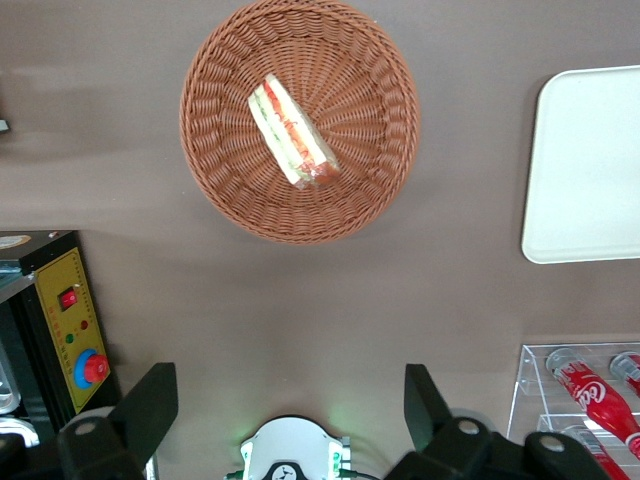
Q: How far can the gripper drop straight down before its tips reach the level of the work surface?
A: Approximately 41.1 cm
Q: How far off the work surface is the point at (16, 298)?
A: Approximately 13.5 cm
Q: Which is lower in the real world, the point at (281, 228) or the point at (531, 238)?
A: The point at (531, 238)
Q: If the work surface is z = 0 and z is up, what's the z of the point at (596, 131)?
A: Approximately 0.0 cm
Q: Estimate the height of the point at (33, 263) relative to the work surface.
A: Approximately 10.0 cm
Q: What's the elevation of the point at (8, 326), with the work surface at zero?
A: Approximately 14.9 cm
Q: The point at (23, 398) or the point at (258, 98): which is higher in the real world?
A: The point at (23, 398)
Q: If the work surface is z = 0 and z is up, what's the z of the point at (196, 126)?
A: Approximately 4.5 cm
